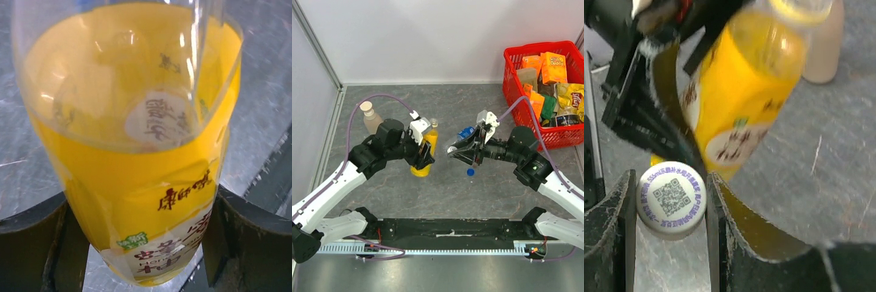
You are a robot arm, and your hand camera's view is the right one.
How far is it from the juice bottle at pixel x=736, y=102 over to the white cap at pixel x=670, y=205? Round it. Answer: 10 cm
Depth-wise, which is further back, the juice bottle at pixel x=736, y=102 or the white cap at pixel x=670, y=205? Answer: the juice bottle
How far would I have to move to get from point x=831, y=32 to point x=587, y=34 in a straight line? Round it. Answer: 50 cm
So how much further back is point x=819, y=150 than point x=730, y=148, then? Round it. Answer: 29 cm
